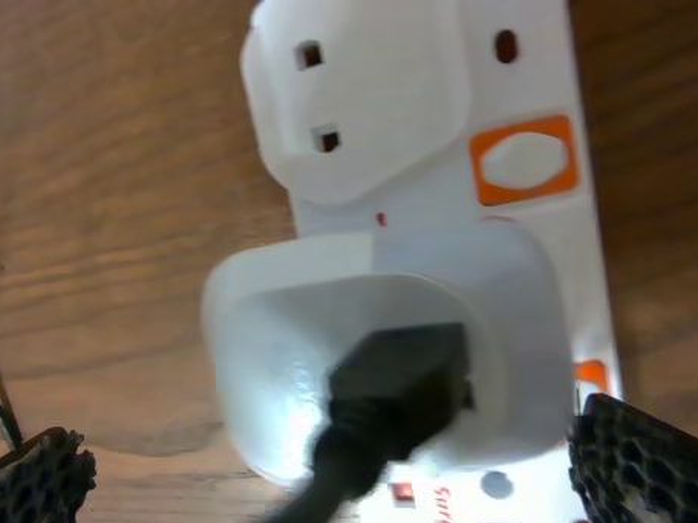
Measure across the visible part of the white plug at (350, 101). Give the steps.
Actual size ≈ 4.8 cm
Opposite edges: (250, 101), (470, 101)
Size in the image = 470 − 250 = 220 px
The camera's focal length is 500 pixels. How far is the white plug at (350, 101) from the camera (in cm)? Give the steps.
Distance from the camera = focal length × actual size / size in the image = 500 × 4.8 / 220 = 10.9 cm
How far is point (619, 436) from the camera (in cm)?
8.2
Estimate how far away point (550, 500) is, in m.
0.114
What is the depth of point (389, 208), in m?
0.112
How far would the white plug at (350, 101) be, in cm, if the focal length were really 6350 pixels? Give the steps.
Distance from the camera = focal length × actual size / size in the image = 6350 × 4.8 / 220 = 138.5 cm
